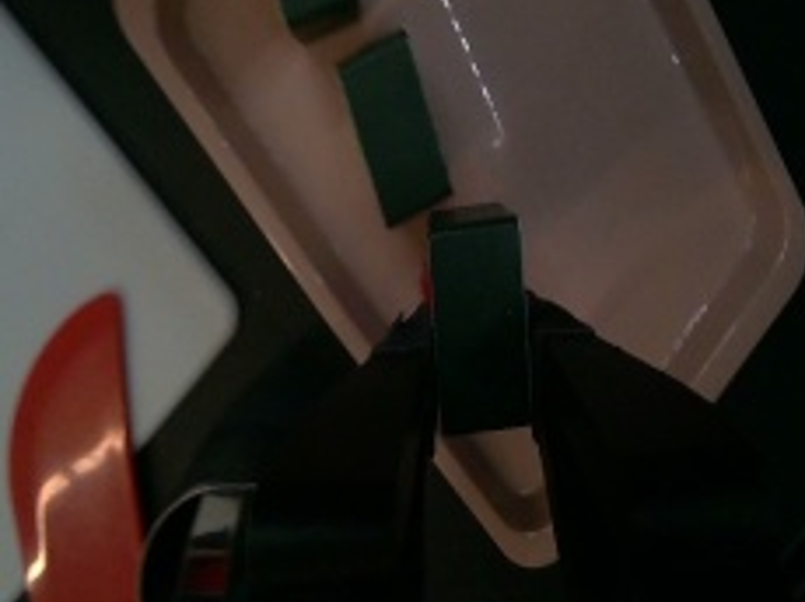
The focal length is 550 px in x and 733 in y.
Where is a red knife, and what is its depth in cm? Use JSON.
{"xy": [75, 505], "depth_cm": 18.1}
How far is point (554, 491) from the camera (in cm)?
11.6
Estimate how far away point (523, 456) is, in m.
0.208
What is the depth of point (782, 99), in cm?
20.2
